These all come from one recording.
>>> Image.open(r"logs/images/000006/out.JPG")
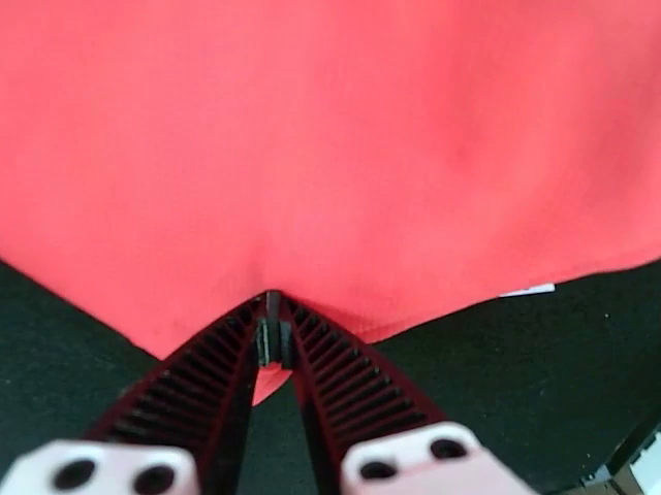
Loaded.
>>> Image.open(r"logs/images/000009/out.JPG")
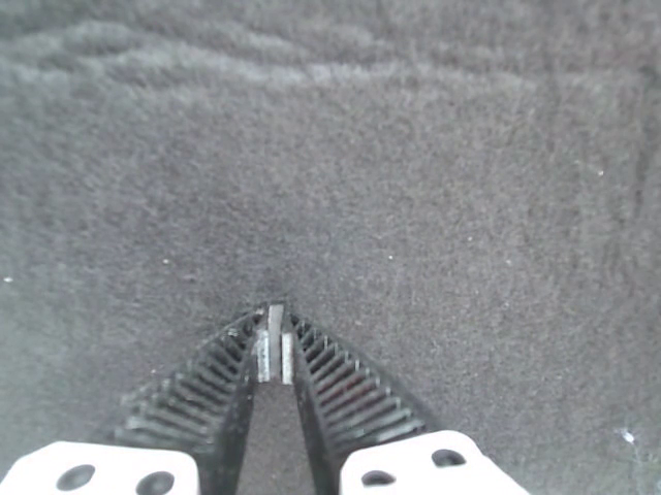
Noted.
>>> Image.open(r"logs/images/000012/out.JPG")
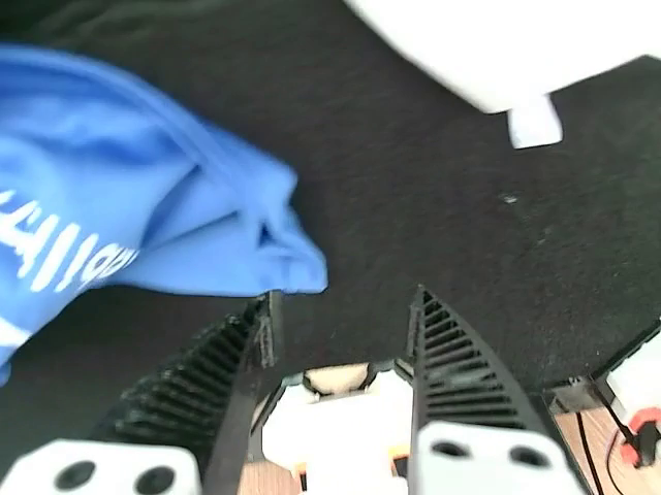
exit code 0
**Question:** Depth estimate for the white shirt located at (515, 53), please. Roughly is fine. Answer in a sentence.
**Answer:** The white shirt located at (515, 53) has a depth from the camera of 0.17 metres.

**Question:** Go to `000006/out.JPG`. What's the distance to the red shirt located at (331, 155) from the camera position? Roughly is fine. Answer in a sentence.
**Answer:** The estimated depth of the red shirt located at (331, 155) from the camera is 0.12 metres.

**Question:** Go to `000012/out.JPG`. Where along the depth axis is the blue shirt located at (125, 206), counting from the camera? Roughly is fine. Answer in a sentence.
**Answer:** The range from the camera to the blue shirt located at (125, 206) is 0.17 metres.

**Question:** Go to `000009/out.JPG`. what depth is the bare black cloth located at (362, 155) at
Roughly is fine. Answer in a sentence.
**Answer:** The distance between the lens and the bare black cloth located at (362, 155) is 0.14 metres.

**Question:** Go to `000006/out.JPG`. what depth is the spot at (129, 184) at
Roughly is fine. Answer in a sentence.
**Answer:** Judging by eye, the spot at (129, 184) is 0.12 metres from the camera.

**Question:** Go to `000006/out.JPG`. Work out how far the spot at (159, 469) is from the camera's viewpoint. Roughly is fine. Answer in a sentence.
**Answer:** Seen from the camera, the spot at (159, 469) lies at a depth of 0.07 metres.

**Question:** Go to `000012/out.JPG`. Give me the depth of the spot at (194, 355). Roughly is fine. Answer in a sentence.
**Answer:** Seen from the camera, the spot at (194, 355) lies at a depth of 0.10 metres.

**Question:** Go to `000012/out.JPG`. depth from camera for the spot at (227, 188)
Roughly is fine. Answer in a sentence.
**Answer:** Seen from the camera, the spot at (227, 188) lies at a depth of 0.19 metres.

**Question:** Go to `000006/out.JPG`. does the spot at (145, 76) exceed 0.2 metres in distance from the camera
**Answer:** No.

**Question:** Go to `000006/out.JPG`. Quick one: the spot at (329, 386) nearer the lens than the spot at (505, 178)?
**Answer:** Yes.

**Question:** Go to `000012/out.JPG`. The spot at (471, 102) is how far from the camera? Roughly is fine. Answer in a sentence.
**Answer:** Relative to the camera, the spot at (471, 102) sits at a depth of 0.19 metres.

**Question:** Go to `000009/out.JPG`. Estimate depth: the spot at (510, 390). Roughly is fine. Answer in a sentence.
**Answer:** The distance between the camera and the spot at (510, 390) comes out to 0.17 metres.

